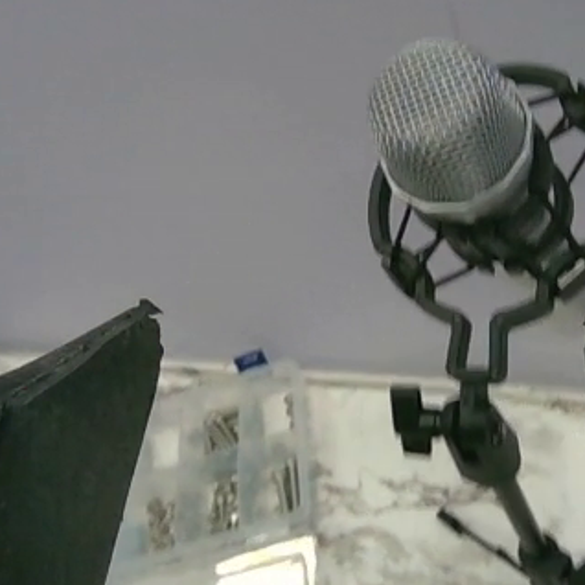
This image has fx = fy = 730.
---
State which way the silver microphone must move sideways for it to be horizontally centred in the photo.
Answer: Left.
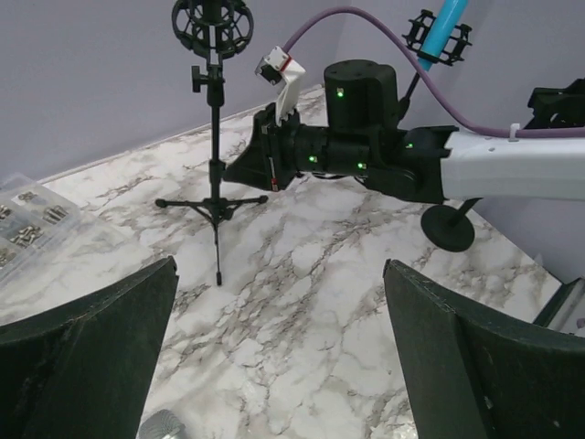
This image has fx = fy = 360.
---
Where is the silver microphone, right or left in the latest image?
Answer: Left.
